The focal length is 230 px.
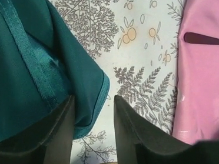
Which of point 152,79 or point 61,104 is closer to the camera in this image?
point 61,104

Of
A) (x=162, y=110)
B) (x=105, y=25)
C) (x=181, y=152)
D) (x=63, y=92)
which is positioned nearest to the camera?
(x=181, y=152)

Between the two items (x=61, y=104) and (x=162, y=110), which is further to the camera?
(x=162, y=110)

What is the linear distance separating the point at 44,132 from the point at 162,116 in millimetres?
183

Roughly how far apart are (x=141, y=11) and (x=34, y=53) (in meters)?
0.12

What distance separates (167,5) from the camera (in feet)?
0.74

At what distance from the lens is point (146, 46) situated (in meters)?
0.22

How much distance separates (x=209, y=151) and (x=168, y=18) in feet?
0.70

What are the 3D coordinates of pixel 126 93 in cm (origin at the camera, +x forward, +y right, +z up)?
(21.9, 1.6, -1.0)

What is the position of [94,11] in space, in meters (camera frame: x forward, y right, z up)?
(0.185, -0.012, 0.058)

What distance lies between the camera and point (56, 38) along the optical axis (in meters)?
0.15

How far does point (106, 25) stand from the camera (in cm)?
19.4

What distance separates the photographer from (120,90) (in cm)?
21.4

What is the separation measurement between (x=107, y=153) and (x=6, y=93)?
4.70 inches

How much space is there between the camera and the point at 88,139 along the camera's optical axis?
206mm

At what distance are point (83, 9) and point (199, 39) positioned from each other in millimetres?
138

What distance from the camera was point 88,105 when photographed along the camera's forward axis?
0.15 meters

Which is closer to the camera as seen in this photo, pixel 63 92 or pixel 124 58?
pixel 63 92

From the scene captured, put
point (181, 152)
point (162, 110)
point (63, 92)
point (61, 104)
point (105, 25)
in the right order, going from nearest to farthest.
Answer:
1. point (181, 152)
2. point (61, 104)
3. point (63, 92)
4. point (105, 25)
5. point (162, 110)

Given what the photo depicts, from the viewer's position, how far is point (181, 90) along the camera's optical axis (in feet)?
0.81

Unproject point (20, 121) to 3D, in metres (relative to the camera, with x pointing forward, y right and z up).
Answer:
(0.142, -0.055, -0.024)

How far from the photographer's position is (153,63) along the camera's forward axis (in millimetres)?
229
